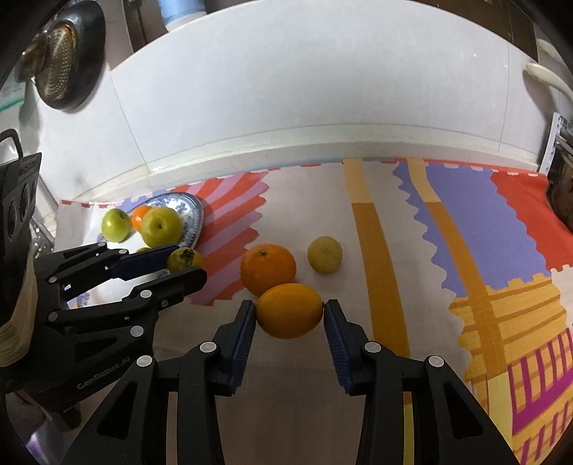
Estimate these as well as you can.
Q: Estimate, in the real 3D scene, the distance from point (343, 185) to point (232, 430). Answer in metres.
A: 0.258
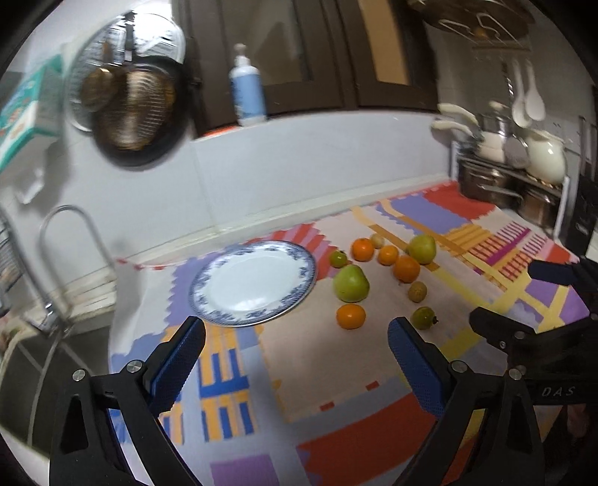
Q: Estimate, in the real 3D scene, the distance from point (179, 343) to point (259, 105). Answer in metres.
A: 0.454
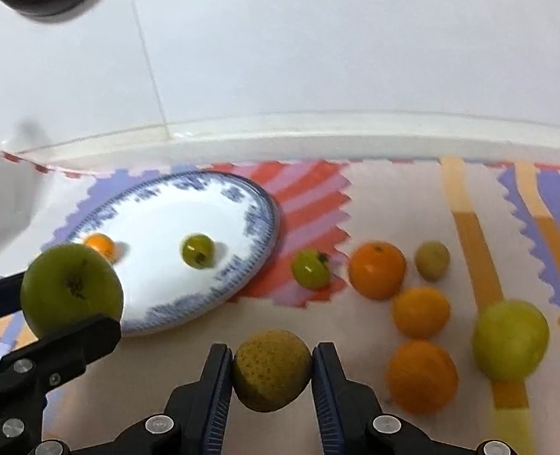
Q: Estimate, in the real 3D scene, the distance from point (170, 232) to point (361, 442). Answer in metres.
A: 0.304
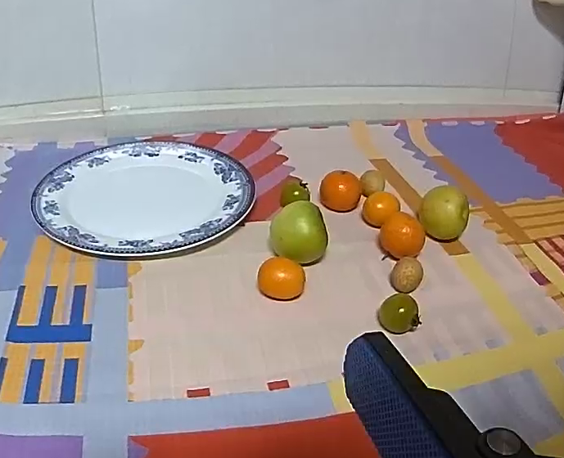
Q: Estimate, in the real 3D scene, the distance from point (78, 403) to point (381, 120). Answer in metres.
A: 0.520
